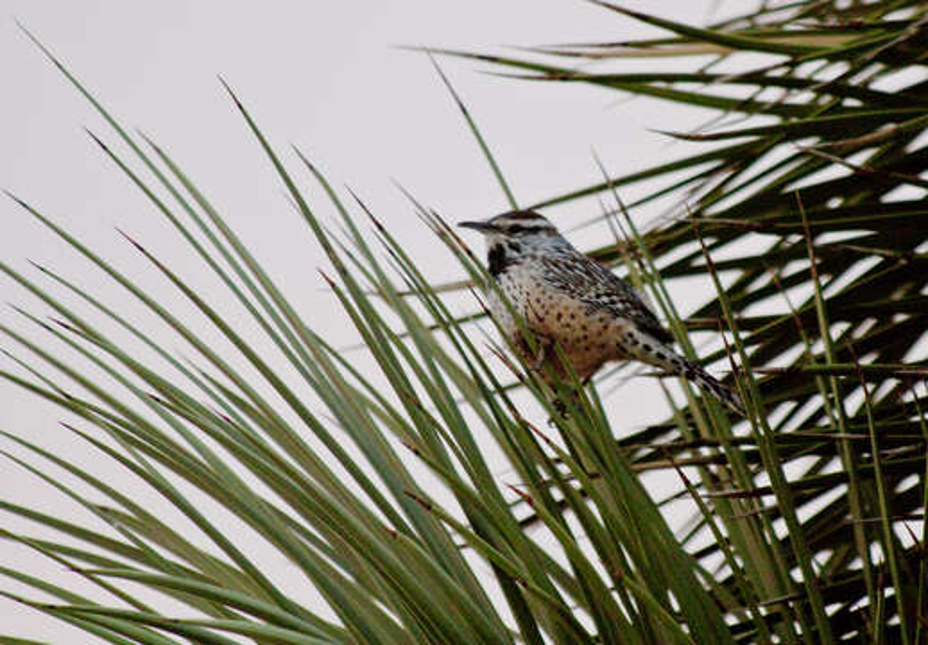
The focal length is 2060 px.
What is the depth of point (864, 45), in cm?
79.0
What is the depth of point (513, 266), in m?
1.11
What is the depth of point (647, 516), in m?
0.68
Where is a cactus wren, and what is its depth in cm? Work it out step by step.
Position in the image: (574, 305)
Edges: (463, 226), (742, 412)
Apparent span = sqrt((742 - 463)^2 + (412 - 226)^2) = 335 px
Physical span ≈ 17.5 cm
Depth = focal length * physical span / apparent span = 2060 * 17.5 / 335 = 107.6 cm
